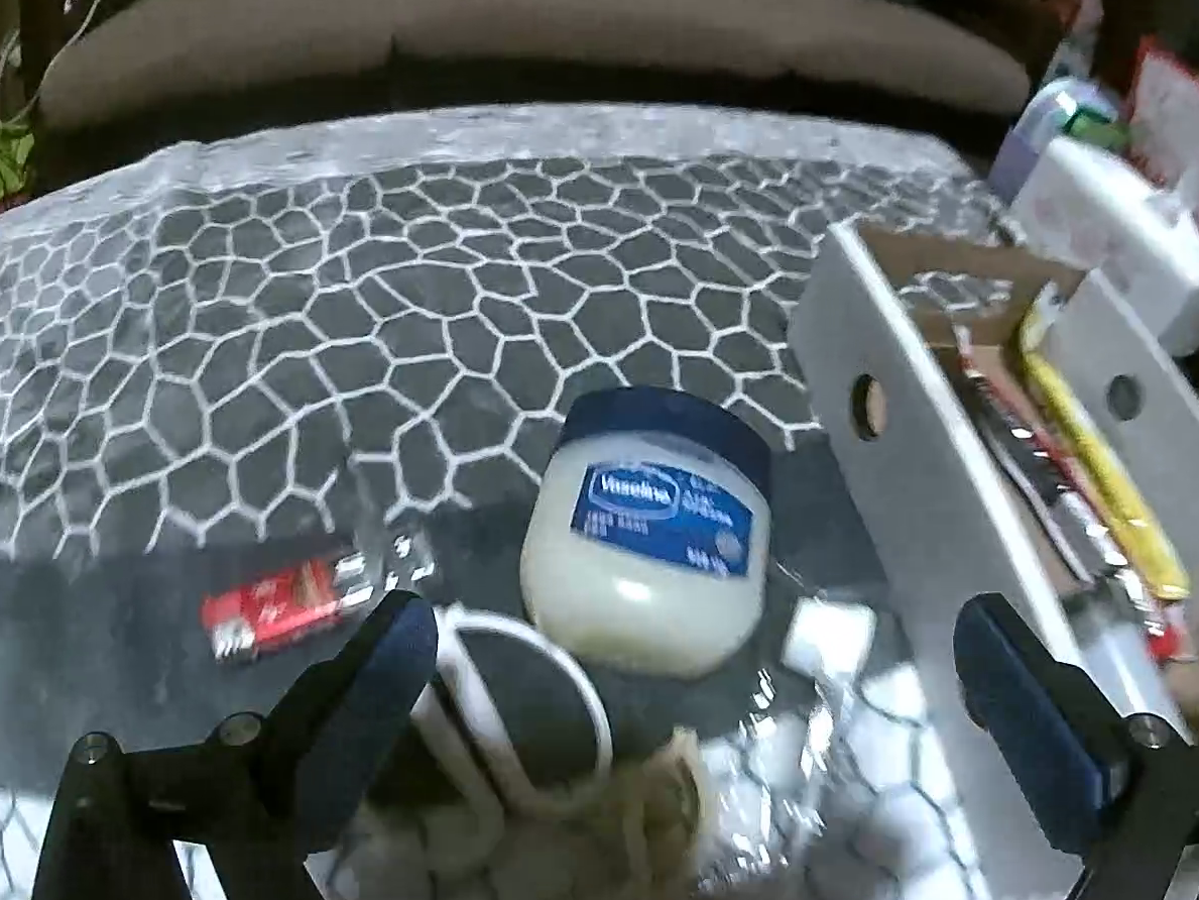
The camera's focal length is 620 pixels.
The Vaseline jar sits 6.3 in from the camera.
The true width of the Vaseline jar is 2.6 in.
